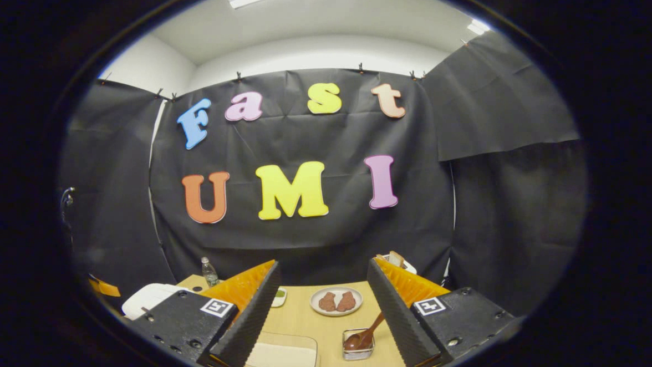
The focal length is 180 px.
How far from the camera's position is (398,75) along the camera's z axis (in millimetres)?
1044

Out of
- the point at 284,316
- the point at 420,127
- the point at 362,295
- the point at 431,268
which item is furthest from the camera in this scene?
the point at 420,127

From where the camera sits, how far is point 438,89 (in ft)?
2.873

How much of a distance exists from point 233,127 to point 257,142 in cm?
19.5

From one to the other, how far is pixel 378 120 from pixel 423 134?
12.01 inches

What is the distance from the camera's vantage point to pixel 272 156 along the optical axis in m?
0.896

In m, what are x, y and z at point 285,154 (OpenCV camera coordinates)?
(-0.211, -0.171, 0.904)

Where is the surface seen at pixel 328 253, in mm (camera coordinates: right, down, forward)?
(15, 400, 837)

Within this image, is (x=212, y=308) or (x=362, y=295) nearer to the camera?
(x=212, y=308)

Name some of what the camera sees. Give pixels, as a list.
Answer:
- chopstick holder (358, 346)

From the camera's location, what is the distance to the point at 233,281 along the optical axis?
92 millimetres

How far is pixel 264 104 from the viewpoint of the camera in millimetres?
918

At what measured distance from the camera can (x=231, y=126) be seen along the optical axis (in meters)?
0.873

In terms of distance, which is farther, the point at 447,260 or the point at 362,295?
the point at 447,260

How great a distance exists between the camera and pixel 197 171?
0.802 meters

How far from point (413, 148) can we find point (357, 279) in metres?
0.898

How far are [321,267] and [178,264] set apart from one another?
0.921 meters

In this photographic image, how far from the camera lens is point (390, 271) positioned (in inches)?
4.50
